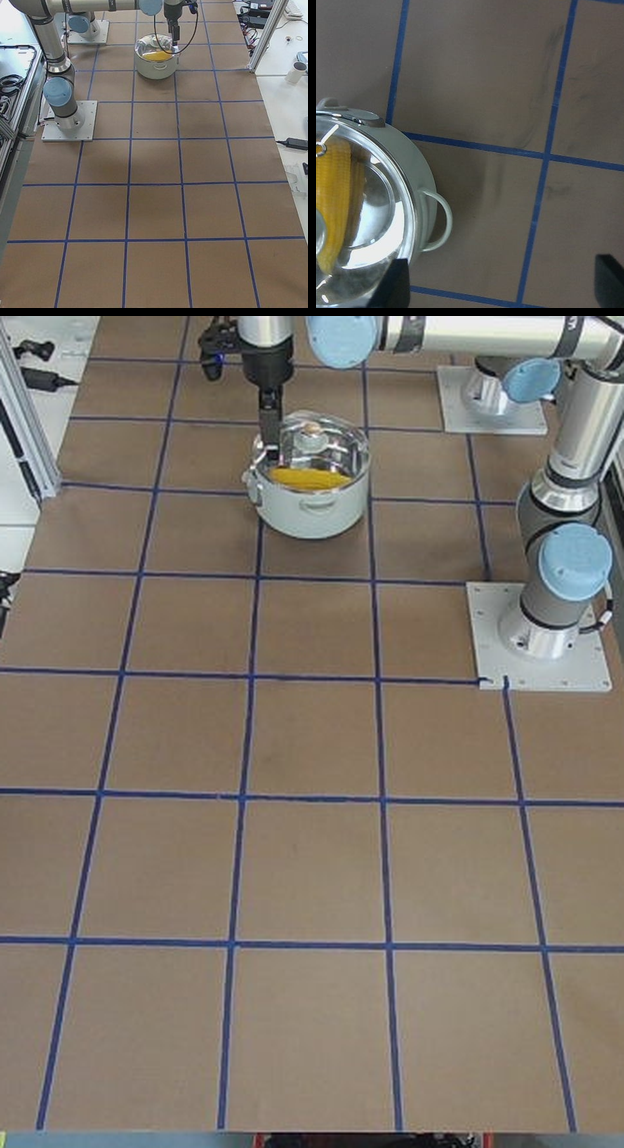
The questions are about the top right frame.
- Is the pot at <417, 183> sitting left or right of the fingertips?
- Left.
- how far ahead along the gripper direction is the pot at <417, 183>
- Approx. 19.7 centimetres.
